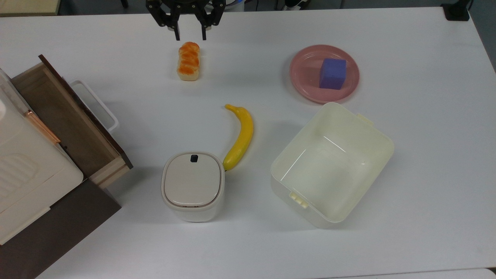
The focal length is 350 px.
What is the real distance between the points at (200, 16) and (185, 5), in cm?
3.4
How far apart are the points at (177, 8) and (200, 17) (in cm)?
4.4
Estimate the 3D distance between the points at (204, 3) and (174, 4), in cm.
5.2
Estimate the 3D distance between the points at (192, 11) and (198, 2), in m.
0.020
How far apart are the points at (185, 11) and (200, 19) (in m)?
0.030
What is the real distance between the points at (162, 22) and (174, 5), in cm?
5.4
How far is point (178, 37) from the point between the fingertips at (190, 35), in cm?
2.8
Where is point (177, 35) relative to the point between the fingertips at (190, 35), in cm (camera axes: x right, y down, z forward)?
-2.3, 0.4, -1.4
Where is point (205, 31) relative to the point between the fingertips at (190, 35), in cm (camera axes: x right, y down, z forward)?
3.2, -0.3, -2.0
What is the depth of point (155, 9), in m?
0.603
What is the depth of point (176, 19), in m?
0.622
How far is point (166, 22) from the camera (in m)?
0.643
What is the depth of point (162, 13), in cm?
64.0
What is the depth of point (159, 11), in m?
0.620
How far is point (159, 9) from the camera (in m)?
0.618
